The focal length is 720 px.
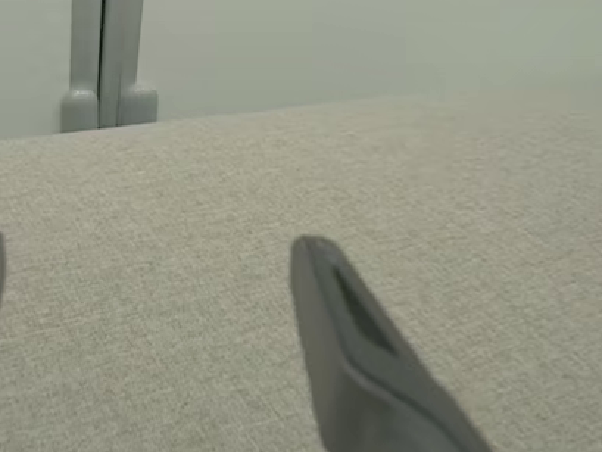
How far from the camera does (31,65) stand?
67.1 cm

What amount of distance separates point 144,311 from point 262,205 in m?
0.094

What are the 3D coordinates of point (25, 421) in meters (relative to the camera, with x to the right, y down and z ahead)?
(-0.077, 0.056, 0.192)

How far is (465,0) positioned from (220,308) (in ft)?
2.561

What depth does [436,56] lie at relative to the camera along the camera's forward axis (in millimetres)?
962

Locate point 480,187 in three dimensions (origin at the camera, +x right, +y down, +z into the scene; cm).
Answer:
(8.3, -1.9, 37.2)

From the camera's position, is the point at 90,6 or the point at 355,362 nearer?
the point at 355,362

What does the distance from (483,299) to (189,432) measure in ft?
0.438

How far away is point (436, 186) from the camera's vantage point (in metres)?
0.367

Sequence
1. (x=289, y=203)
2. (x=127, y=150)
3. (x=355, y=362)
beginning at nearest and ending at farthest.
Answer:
(x=355, y=362), (x=289, y=203), (x=127, y=150)

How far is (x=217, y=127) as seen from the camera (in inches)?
15.64

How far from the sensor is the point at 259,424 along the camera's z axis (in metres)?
0.213

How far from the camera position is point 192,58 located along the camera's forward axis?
2.516 feet

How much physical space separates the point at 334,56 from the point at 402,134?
47.2 centimetres

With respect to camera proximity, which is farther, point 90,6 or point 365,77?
point 365,77

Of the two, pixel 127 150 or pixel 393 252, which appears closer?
pixel 393 252

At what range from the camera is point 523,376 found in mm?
260

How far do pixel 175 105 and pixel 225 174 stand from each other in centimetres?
46.9

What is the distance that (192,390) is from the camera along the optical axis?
21.8 cm

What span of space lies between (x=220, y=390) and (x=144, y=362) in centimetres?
2.5

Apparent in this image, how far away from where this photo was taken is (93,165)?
0.333 m

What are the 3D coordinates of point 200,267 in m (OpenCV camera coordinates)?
(-0.037, 0.015, 0.270)

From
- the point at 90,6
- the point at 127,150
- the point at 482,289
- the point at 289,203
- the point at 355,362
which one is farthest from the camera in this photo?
the point at 90,6
